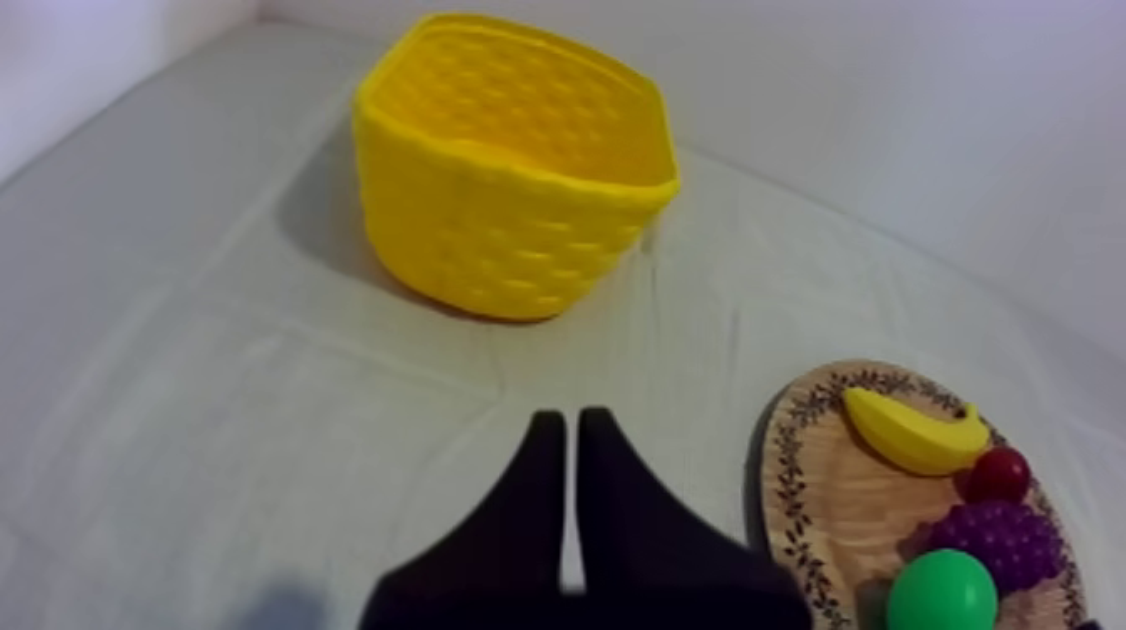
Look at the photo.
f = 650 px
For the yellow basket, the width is 6.8 inches.
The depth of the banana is 15.5 inches.
